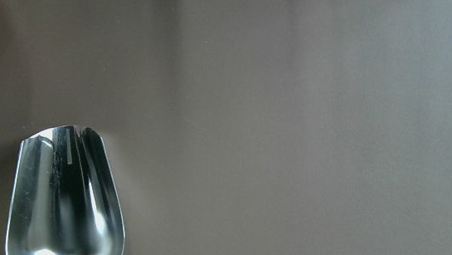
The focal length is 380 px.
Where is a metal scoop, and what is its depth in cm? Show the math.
Location: (65, 241)
Edges: (8, 228), (124, 244)
Apparent size = √((124 - 8)² + (244 - 228)²) = 117 px
Physical size ≈ 10.0 cm
Distance from the camera = focal length × physical size / apparent size = 380 × 10.0 / 117 = 32.5 cm
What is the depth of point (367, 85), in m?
0.374
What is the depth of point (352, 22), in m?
0.371
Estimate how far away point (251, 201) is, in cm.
37.3
